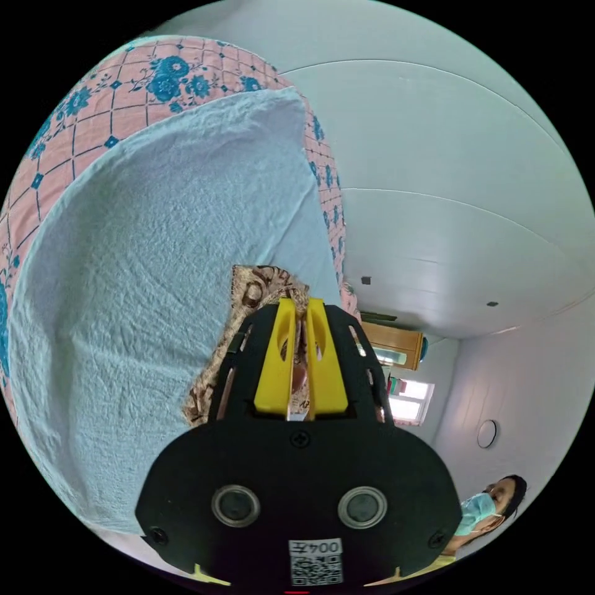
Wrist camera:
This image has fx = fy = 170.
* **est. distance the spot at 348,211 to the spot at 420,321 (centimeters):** 266.3
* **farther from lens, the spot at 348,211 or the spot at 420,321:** spot at 420,321
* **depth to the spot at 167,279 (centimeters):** 18.8
